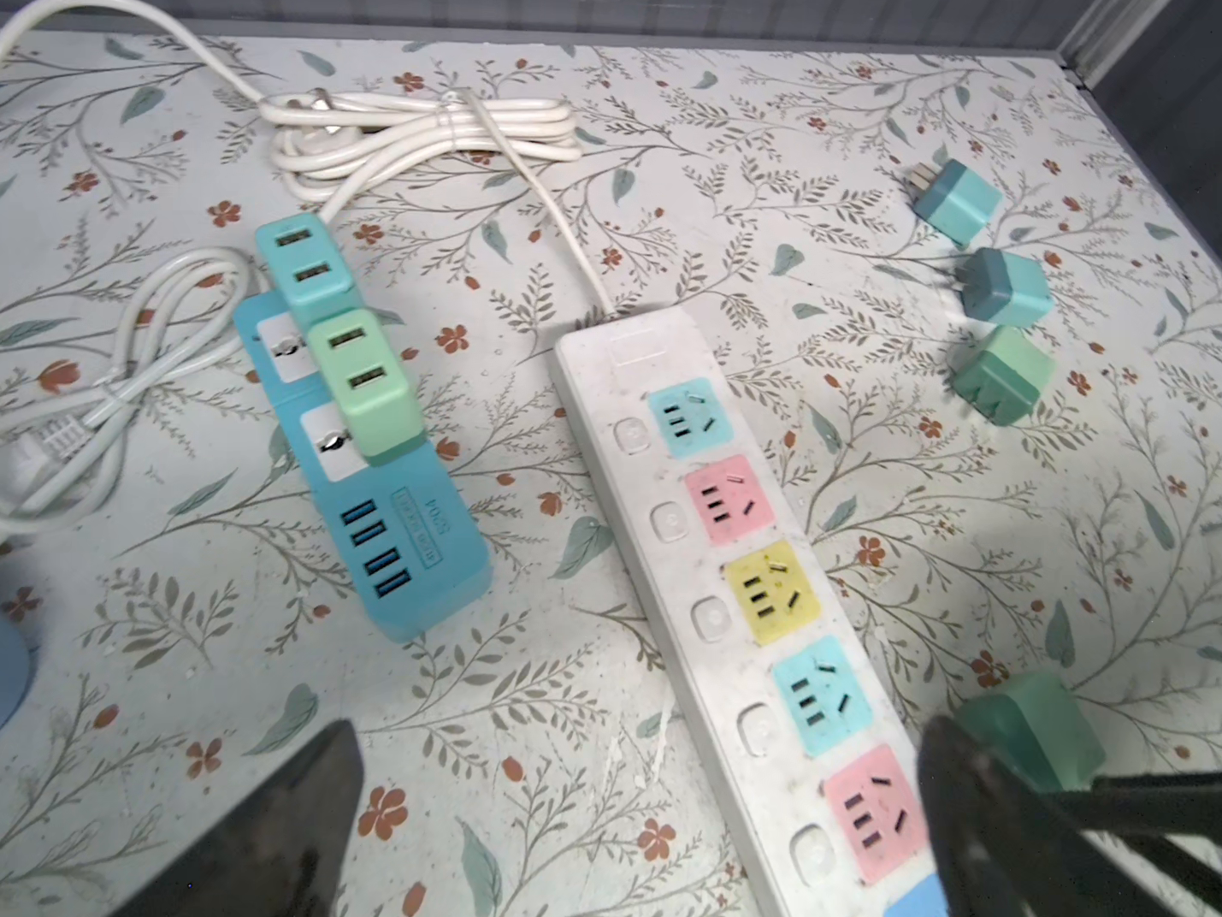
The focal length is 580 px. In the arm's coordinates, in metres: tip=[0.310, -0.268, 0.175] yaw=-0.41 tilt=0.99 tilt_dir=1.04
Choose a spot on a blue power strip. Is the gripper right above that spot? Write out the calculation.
Blue power strip: at (412, 548)
Spot straight below the gripper: (560, 766)
Gap right in the picture ≈ -0.065 m
Gap up in the picture ≈ 0.071 m
Picture right, in the arm's axes = (cos(yaw), sin(yaw)) = (cos(-0.41), sin(-0.41)) = (0.917, -0.399)
Picture up, in the arm's axes = (-sin(yaw), cos(yaw)) = (0.399, 0.917)
Move = gap right · picture right + gap up · picture up = -0.065 · (0.917, -0.399) + 0.071 · (0.399, 0.917) = (-0.031, 0.091) m
Target = tip + move = (0.310, -0.268) + (-0.031, 0.091) = (0.279, -0.177) m
Distance to move = √((-0.031)² + 0.091²) = 0.096 m
Lined up (within 0.02 m)? 0.096 ≥ 0.02, so no
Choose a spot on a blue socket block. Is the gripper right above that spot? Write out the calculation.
Blue socket block: at (692, 420)
Spot straight below the gripper: (560, 766)
Gap right in the picture ≈ 0.053 m
Gap up in the picture ≈ 0.136 m
Picture right, in the arm's axes = (cos(yaw), sin(yaw)) = (cos(-0.41), sin(-0.41)) = (0.917, -0.399)
Picture up, in the arm's axes = (-sin(yaw), cos(yaw)) = (0.399, 0.917)
Move = gap right · picture right + gap up · picture up = 0.053 · (0.917, -0.399) + 0.136 · (0.399, 0.917) = (0.103, 0.104) m
Target = tip + move = (0.310, -0.268) + (0.103, 0.104) = (0.413, -0.164) m
Distance to move = √(0.103² + 0.104²) = 0.146 m
Lined up (within 0.02 m)? 0.146 ≥ 0.02, so no
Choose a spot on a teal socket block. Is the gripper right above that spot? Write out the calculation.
Teal socket block: at (1006, 377)
Spot straight below the gripper: (560, 766)
Gap right in the picture ≈ 0.247 m
Gap up in the picture ≈ 0.184 m
Picture right, in the arm's axes = (cos(yaw), sin(yaw)) = (cos(-0.41), sin(-0.41)) = (0.917, -0.399)
Picture up, in the arm's axes = (-sin(yaw), cos(yaw)) = (0.399, 0.917)
Move = gap right · picture right + gap up · picture up = 0.247 · (0.917, -0.399) + 0.184 · (0.399, 0.917) = (0.300, 0.070) m
Target = tip + move = (0.310, -0.268) + (0.300, 0.070) = (0.610, -0.198) m
Distance to move = √(0.300² + 0.070²) = 0.308 m
Lined up (within 0.02 m)? 0.308 ≥ 0.02, so no
